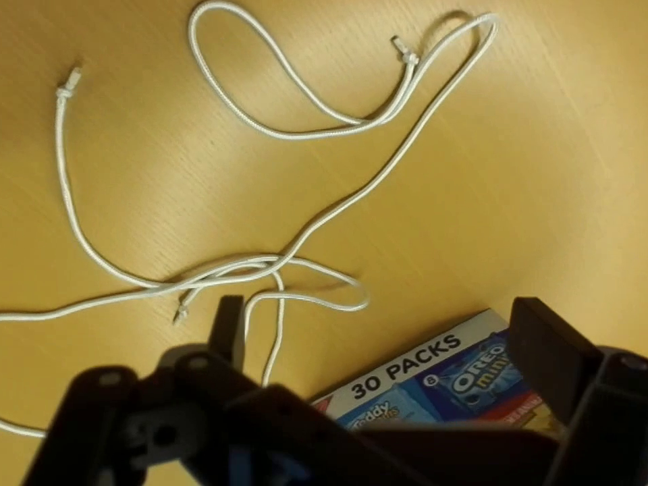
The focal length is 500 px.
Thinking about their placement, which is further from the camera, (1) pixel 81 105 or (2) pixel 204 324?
(2) pixel 204 324

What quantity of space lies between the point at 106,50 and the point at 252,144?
0.434ft

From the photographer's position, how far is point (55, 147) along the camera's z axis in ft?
1.250

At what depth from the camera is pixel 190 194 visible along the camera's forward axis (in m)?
0.427

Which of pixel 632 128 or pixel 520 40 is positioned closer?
pixel 520 40

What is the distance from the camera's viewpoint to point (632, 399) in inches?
3.91

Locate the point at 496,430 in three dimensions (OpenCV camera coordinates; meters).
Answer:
(0.032, 0.036, 0.097)

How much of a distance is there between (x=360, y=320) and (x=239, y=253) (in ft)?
0.513

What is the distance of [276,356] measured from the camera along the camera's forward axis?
52.8 centimetres

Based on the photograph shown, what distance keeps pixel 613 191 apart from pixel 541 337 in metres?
0.465

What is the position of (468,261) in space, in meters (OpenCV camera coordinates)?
(0.151, 0.020, 0.533)

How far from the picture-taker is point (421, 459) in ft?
0.292

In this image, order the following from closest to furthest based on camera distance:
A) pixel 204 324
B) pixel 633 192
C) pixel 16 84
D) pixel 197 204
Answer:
pixel 16 84 < pixel 197 204 < pixel 204 324 < pixel 633 192

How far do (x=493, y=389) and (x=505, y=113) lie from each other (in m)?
0.264

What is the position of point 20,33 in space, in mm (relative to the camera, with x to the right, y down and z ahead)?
(-219, -151, 342)

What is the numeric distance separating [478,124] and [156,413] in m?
0.425

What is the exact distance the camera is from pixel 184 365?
111 millimetres

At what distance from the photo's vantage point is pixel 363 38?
1.333 ft

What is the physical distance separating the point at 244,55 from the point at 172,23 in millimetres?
58

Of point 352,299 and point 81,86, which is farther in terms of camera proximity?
point 352,299

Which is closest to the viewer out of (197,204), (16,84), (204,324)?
(16,84)

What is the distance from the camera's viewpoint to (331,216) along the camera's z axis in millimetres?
467

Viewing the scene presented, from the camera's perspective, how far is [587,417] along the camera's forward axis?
0.093m
